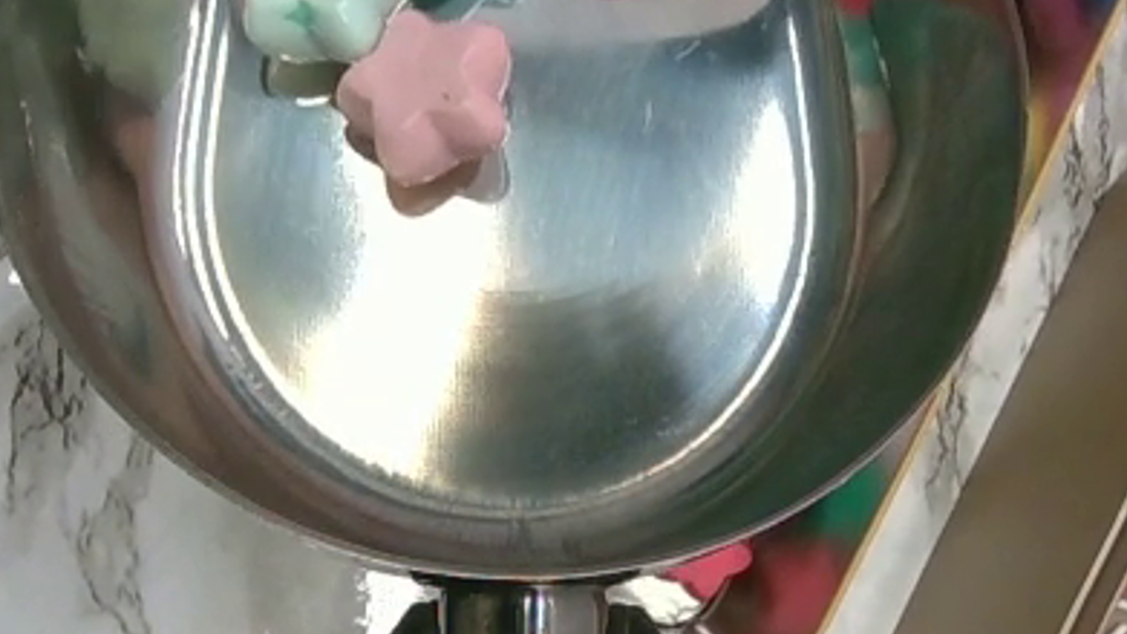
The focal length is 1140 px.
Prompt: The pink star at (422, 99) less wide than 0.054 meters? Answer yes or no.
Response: Yes.

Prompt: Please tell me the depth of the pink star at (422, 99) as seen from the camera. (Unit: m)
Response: 0.149

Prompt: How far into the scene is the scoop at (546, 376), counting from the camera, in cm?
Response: 15.0

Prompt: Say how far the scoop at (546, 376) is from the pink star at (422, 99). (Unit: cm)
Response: 4.0

